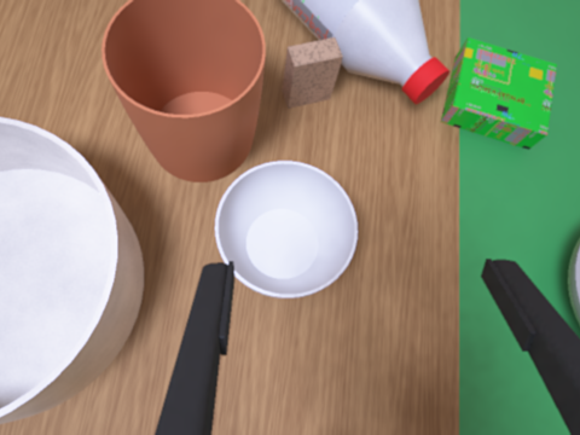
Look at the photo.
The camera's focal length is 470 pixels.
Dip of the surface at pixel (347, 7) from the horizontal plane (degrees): 43
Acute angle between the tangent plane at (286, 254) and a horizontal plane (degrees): 0
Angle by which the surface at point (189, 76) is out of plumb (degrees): 5
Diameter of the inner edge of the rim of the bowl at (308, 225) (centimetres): 7.9
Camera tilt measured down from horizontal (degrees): 71
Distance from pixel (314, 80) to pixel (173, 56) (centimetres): 9.4
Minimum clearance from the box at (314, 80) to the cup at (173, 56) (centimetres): 2.6
